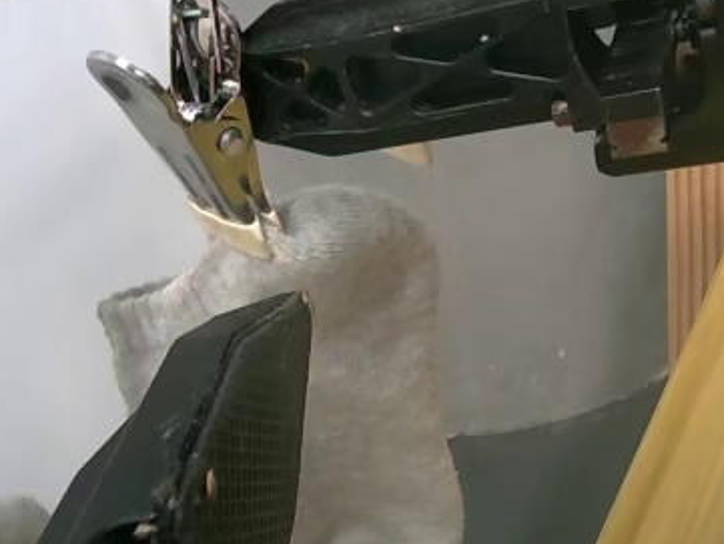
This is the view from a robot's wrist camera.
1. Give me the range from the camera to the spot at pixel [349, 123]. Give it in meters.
0.133 m
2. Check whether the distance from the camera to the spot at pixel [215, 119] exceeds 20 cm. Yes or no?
no
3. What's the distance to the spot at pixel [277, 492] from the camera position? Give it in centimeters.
9.1 cm
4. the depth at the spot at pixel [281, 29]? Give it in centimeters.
13.2 cm
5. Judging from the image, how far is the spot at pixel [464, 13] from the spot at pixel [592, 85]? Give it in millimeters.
22 mm
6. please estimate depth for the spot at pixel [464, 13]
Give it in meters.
0.117 m
